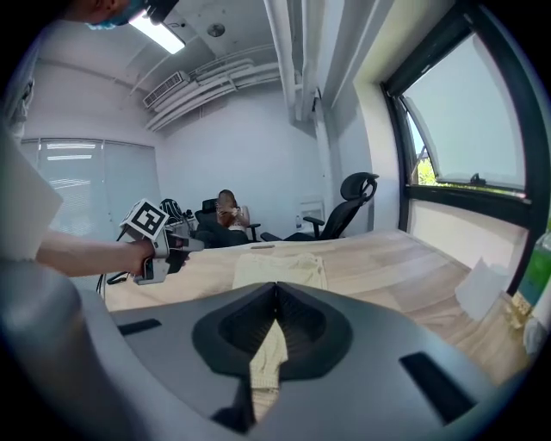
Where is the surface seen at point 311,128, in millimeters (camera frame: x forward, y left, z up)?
(1689, -543, 1337)

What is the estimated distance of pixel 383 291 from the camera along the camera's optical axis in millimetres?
222

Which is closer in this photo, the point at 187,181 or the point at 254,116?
the point at 254,116

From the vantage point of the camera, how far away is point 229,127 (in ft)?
6.08

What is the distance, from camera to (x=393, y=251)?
13.91 inches

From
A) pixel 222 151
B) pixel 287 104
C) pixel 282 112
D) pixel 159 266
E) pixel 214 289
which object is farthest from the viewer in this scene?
pixel 222 151

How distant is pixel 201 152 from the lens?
6.502ft

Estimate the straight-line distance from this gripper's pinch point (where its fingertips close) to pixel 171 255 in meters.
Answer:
0.27

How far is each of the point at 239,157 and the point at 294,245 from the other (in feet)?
6.05

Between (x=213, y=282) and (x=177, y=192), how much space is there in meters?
2.58

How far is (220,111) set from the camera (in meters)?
1.82

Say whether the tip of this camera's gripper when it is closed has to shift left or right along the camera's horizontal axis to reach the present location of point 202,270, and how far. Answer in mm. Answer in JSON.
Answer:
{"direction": "left", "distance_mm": 271}

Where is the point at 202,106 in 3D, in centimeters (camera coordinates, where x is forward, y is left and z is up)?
(184.0, 139.1, 214.4)

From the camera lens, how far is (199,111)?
6.120 ft

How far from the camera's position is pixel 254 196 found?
2.00 meters

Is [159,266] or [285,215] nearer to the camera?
[159,266]

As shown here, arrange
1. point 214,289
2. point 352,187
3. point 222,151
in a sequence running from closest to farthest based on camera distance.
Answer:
point 214,289 < point 352,187 < point 222,151

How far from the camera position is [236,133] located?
6.082ft

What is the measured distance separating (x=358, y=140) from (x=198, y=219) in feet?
6.04

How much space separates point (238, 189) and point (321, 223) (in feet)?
4.58

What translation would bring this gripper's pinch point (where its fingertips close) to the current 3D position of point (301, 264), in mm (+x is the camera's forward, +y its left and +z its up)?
(267, -87, -89)

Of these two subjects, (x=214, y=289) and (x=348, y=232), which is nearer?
(x=214, y=289)

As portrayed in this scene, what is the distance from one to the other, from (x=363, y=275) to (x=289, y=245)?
1.072ft

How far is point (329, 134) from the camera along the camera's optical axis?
4.525 ft

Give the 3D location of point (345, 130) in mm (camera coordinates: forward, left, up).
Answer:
(1076, -717, 887)

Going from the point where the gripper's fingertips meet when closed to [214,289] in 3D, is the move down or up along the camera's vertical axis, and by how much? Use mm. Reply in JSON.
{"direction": "down", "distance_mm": 159}

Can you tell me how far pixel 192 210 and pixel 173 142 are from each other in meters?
1.51
